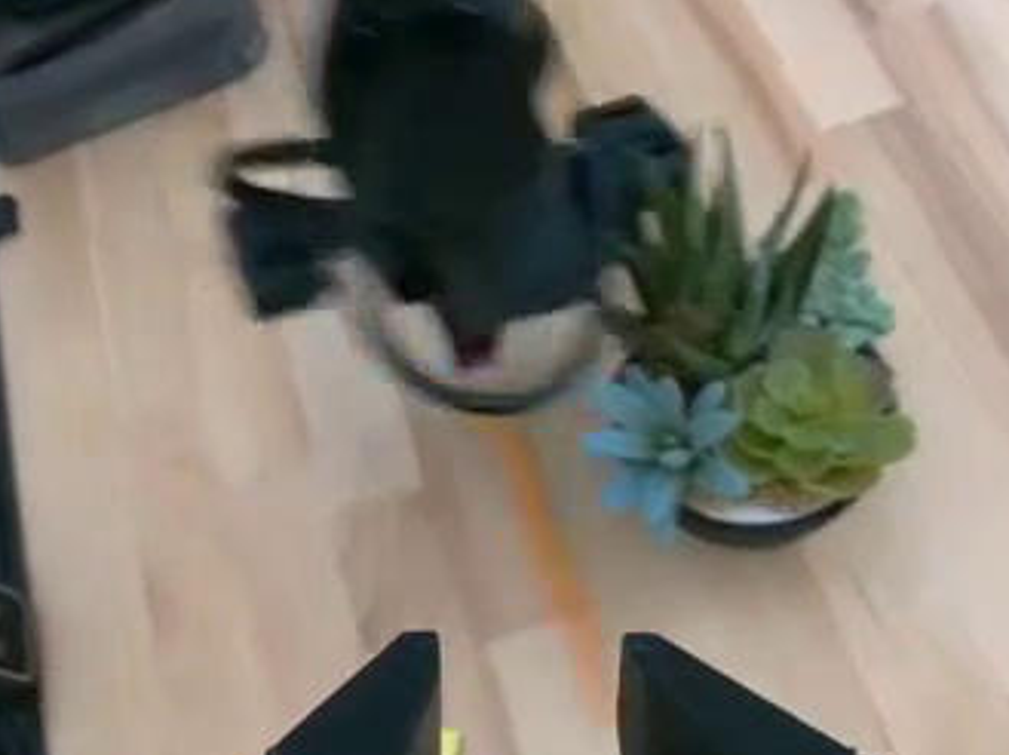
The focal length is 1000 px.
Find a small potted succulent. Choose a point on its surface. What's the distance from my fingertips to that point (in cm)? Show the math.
Where the fingertips would meet: pixel (542, 672), depth ≈ 10.9 cm
Small potted succulent: pixel (755, 434), depth ≈ 34.5 cm
Ahead = object depth − fingertip depth = 34.5 − 10.9 = 23.6 cm
Right of the fingertips ≈ 9.7 cm
Down from the fingertips ≈ -4.2 cm
Straight-line distance = √(ahead² + right² + down²) = √(23.6² + 9.7² + (-4.2)²) = 25.9 cm
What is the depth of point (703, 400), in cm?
33.7
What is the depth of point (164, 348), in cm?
50.8
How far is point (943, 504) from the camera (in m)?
0.400
